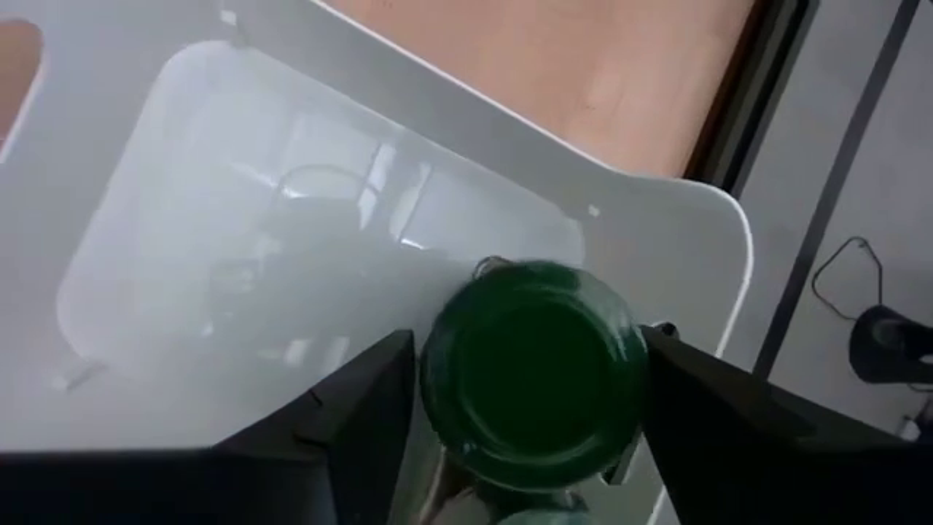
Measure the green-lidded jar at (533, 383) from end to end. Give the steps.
Real size ≈ 4.3 cm
Edge pixels: (533, 261), (533, 490)
Apparent size = 490 − 261 = 229 px
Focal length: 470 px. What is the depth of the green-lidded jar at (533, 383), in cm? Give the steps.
Depth = focal length × real size ÷ apparent size = 470 × 4.3 ÷ 229 = 8.8 cm
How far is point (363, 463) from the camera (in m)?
0.071
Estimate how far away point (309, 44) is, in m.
0.159
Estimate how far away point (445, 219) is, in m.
0.194
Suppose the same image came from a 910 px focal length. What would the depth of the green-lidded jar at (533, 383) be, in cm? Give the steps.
Depth = focal length × real size ÷ apparent size = 910 × 4.3 ÷ 229 = 17.1 cm
